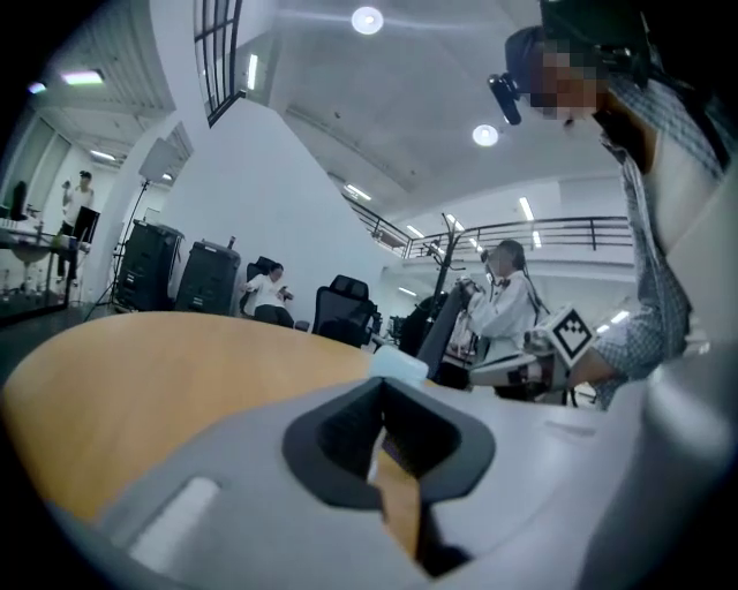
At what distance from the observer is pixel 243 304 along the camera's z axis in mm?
1723

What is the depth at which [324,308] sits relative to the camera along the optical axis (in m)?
1.325

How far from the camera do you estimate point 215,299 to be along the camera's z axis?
4.581ft

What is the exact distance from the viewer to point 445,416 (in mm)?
62

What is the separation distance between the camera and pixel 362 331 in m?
1.422

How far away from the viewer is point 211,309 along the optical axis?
4.523 ft
